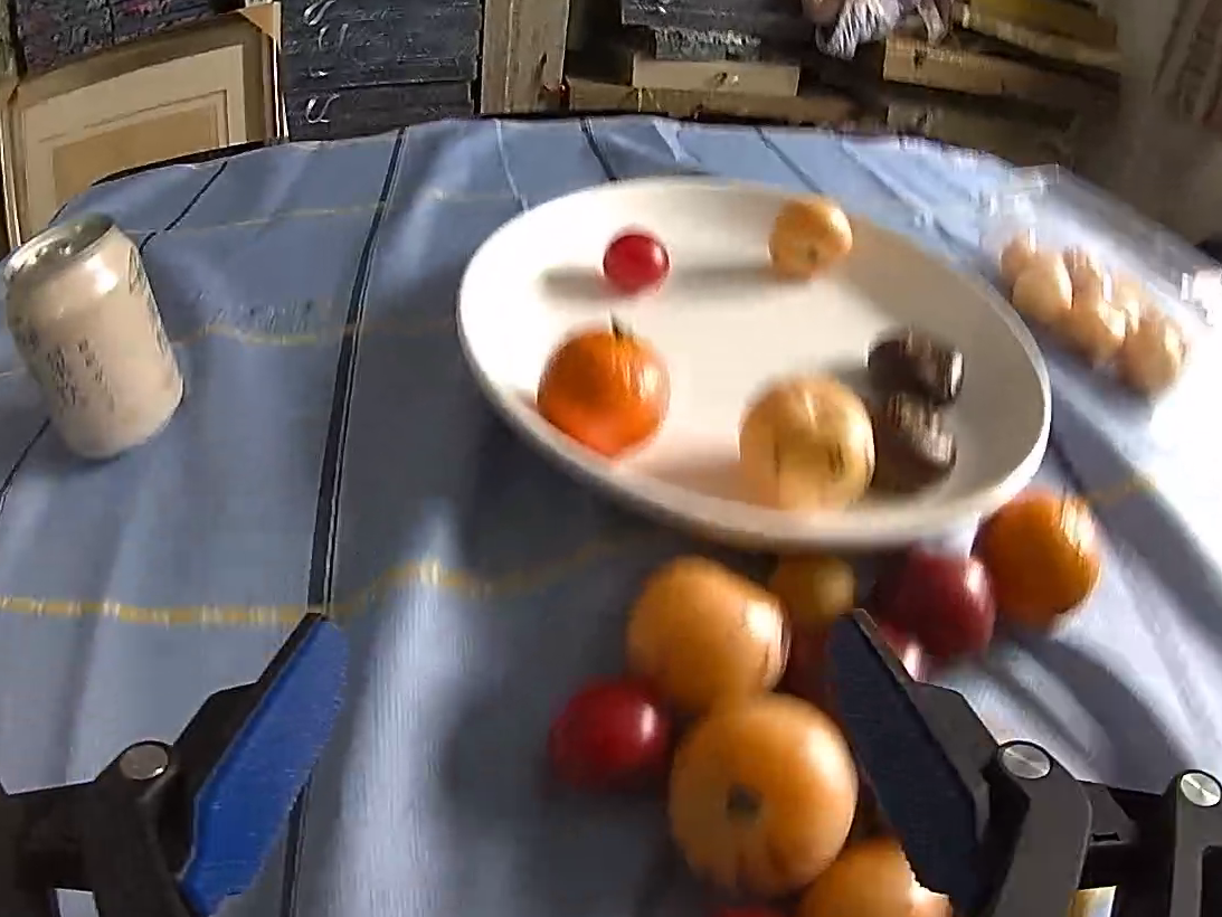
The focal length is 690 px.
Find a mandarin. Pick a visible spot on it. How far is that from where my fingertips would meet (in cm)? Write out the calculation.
Where the fingertips would meet: at (586, 613), depth ≈ 13.1 cm
Mandarin: at (605, 390), depth ≈ 22.1 cm
Forward = object depth − fingertip depth = 22.1 − 13.1 = 9.0 cm
Right of the fingertips ≈ 0.6 cm
Down from the fingertips ≈ -4.9 cm
Total distance = √(forward² + right² + down²) = √(9.0² + 0.6² + (-4.9)²) = 10.3 cm
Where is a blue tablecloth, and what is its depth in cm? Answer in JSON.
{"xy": [139, 547], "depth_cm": 21.3}
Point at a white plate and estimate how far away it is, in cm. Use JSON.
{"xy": [1028, 390], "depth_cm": 25.1}
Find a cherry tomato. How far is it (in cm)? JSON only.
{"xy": [636, 262], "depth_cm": 31.8}
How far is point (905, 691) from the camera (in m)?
0.082
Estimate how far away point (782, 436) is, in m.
0.209
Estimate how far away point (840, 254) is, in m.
0.337
